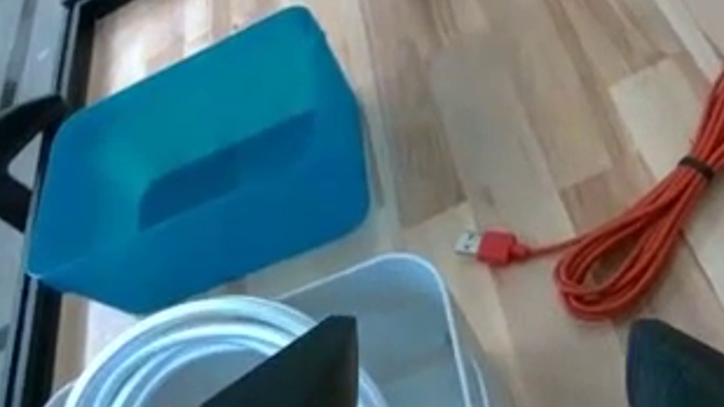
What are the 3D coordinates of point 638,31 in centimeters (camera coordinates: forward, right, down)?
(40.2, 15.0, -9.3)

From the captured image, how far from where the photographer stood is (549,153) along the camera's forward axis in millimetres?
387

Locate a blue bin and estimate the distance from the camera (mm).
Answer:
[202,157], 519 mm

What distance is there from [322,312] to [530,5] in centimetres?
24.8

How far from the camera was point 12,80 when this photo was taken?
9.597 feet

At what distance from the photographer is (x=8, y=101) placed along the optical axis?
2859 mm

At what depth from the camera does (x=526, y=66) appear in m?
0.430

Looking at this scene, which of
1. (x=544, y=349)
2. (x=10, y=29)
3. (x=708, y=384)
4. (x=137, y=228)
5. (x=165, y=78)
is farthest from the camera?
(x=10, y=29)

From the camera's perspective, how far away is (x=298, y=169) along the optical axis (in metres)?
0.380

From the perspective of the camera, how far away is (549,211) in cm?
36.8

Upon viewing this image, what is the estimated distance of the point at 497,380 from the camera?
0.316 metres

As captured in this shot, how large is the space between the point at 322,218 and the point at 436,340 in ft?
0.358

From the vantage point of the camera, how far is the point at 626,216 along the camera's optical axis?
1.078 feet

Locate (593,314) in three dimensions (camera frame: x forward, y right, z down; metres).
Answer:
(0.319, 0.100, 0.048)

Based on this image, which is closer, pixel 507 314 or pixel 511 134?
pixel 507 314

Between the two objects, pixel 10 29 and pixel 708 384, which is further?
pixel 10 29

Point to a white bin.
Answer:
[390, 384]

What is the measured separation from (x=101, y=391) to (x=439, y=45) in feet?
0.930
